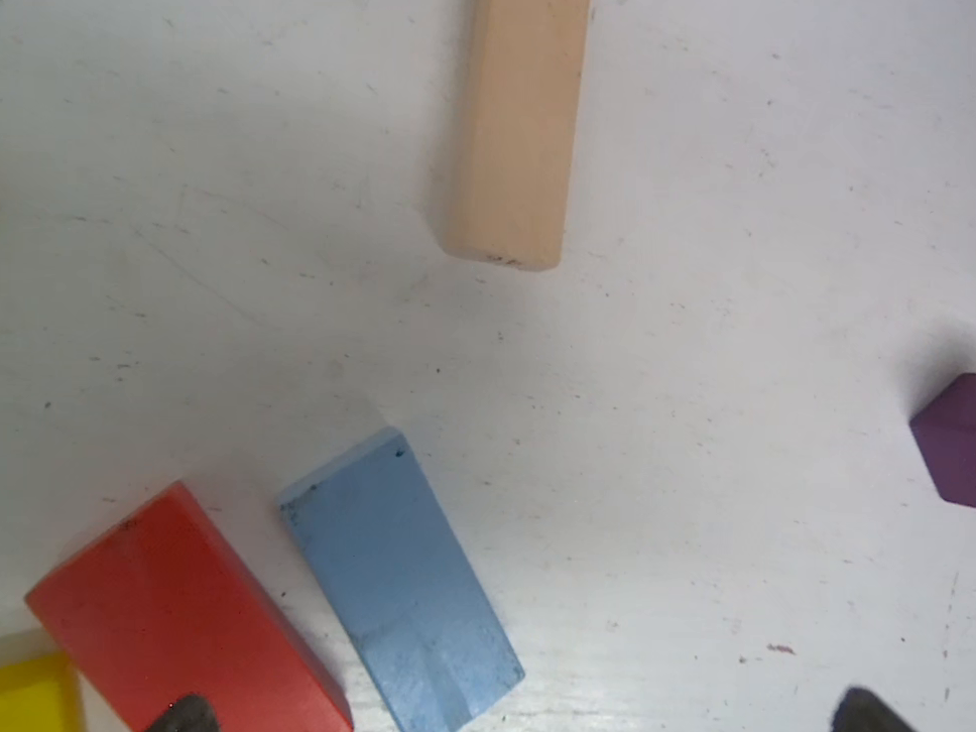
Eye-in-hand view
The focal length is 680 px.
Would the centre of the photo get closer to the red block at (166, 623) if the red block at (166, 623) were nudged slightly rightward?
Yes.
In the camera's view, should the gripper head right or left to get from the blue block at (361, 514) to the red block at (166, 623)?
Left.
